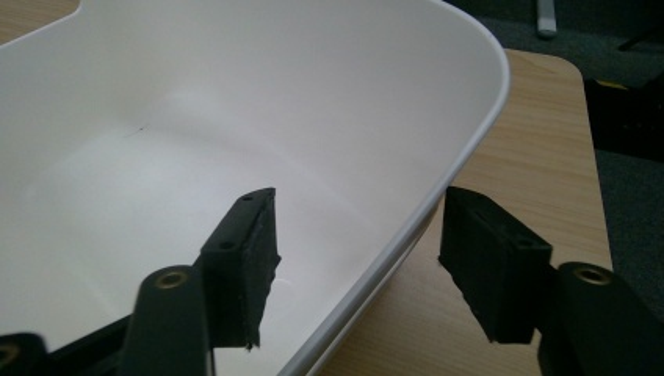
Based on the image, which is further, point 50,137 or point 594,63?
point 594,63

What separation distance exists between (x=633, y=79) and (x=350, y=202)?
1.591 metres

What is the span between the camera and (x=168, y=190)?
0.251 meters

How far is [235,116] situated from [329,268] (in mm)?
147

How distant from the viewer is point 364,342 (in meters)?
0.196

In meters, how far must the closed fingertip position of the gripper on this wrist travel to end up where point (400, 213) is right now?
0.113

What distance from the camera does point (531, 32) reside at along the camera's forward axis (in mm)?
1442

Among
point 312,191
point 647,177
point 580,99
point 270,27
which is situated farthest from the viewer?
point 647,177

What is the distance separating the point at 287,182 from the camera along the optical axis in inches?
9.88

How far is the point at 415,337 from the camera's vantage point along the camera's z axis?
0.197m

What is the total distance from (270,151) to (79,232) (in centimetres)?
14.4

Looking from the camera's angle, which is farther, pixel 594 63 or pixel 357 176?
pixel 594 63

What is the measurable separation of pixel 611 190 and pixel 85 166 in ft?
4.369

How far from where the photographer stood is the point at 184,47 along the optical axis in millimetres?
265

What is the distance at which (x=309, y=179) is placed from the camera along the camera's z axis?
25.2 centimetres

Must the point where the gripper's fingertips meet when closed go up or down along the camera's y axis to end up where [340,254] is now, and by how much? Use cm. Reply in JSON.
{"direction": "down", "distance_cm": 3.7}

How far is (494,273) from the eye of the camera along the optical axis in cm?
7.4

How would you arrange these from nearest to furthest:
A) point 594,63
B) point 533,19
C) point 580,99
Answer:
point 580,99
point 594,63
point 533,19

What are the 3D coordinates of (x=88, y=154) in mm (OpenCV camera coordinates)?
(-194, -27, 269)

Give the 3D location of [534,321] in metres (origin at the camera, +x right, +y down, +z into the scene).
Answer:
(0.044, 0.029, 0.074)

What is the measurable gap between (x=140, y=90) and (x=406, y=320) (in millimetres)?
270

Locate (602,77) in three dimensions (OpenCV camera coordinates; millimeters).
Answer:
(1028, -421, 1284)

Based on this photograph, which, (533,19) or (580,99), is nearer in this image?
(580,99)

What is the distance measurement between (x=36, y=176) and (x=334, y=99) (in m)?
0.234

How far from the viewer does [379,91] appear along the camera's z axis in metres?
0.193

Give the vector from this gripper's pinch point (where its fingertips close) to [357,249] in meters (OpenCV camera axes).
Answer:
(0.008, 0.034, 0.110)

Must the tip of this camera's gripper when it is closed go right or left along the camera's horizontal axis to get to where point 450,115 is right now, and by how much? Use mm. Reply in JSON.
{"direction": "right", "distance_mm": 49}
